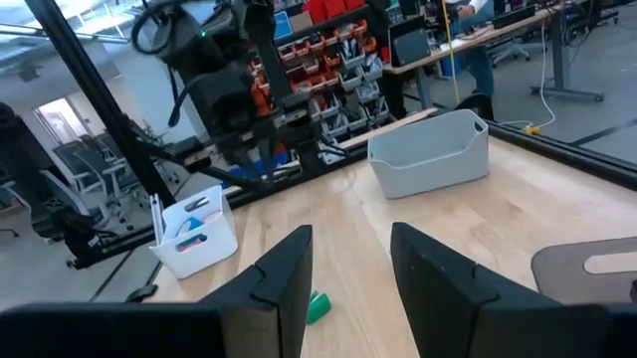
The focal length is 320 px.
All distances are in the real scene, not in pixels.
Point (440, 86) and point (257, 245): distance?
149.7 in
Say which is more distant from the camera: point (257, 245) or point (95, 288).
Point (95, 288)
Relative to the camera, is point (278, 195) farther off than point (344, 122)? Yes or no?
No
I need to know which is nearer the camera, point (440, 86) or point (194, 169).
Point (194, 169)
How much distance separates the camera from point (313, 322)?
14.9 in
